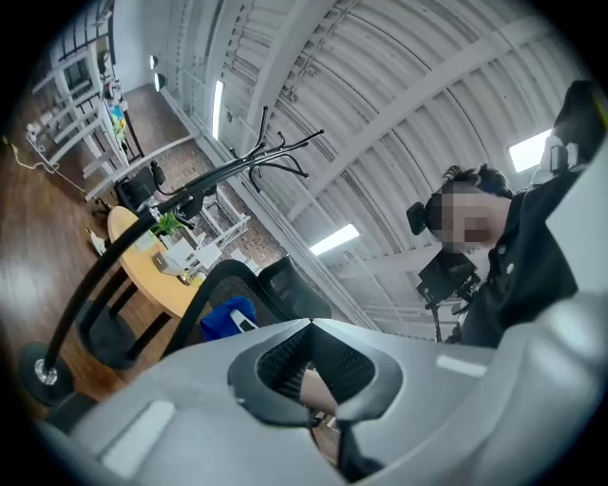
Measured from the camera, the blue cloth at pixel column 225, row 317 is 11.2 inches away.
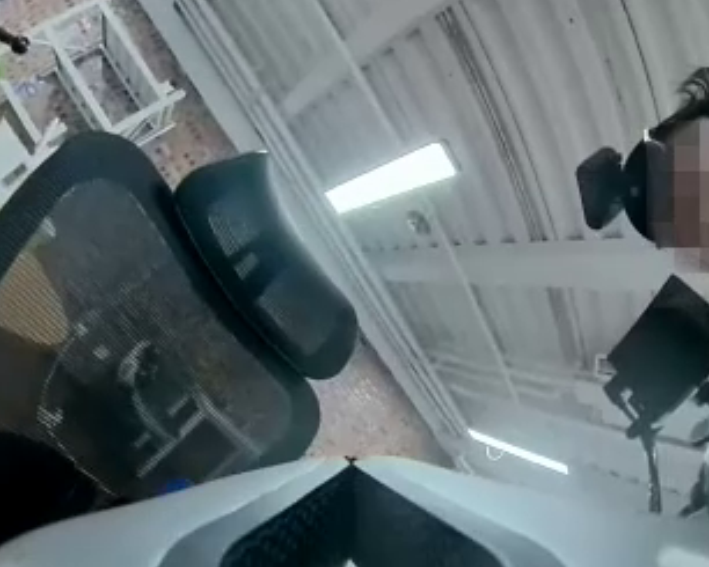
Measured from the camera, the chair at pixel column 128, row 352 is 13.3 inches away.
